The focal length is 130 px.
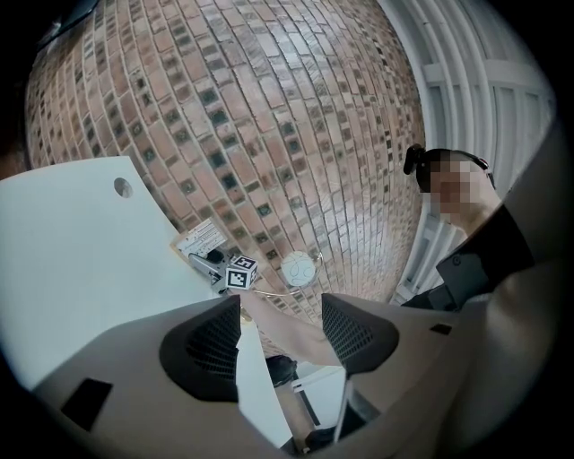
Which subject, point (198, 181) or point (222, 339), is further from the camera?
point (198, 181)

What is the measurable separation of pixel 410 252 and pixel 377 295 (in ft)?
2.248

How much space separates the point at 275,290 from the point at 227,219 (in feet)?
1.472

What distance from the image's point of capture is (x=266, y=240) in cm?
52.1

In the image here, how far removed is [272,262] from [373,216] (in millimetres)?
619

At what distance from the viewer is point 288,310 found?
2.629 feet

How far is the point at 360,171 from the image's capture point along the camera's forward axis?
538mm

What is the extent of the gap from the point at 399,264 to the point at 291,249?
60.48 inches

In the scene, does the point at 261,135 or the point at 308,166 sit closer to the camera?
the point at 261,135

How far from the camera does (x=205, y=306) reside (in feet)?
0.224

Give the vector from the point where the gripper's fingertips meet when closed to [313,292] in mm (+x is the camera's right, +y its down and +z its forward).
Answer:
(174, 369, 695)

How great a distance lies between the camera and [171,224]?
0.351m

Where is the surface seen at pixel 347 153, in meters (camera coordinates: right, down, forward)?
(0.252, -0.296, 0.480)

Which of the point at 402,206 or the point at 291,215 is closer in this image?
the point at 291,215

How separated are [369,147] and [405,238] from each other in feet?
3.553

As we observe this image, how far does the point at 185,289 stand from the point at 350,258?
0.834m

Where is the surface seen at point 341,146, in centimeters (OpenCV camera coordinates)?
(21.8, -31.2, 45.8)

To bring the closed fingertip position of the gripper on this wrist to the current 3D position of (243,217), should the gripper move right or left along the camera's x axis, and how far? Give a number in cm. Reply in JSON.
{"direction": "left", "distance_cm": 15.0}

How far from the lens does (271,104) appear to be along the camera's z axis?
32.7cm

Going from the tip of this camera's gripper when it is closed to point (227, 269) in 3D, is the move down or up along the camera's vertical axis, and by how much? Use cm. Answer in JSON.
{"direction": "down", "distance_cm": 5.9}

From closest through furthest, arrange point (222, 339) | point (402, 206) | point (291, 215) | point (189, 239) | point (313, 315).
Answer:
1. point (222, 339)
2. point (189, 239)
3. point (291, 215)
4. point (402, 206)
5. point (313, 315)

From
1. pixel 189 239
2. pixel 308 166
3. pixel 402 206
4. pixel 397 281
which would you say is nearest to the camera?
pixel 189 239

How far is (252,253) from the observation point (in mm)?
522

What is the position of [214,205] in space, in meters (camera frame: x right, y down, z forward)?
(-0.224, -0.067, 0.401)

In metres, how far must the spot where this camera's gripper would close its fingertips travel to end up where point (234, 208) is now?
0.379

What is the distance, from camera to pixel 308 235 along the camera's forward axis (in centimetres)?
58.0

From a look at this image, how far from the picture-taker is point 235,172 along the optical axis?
0.383m
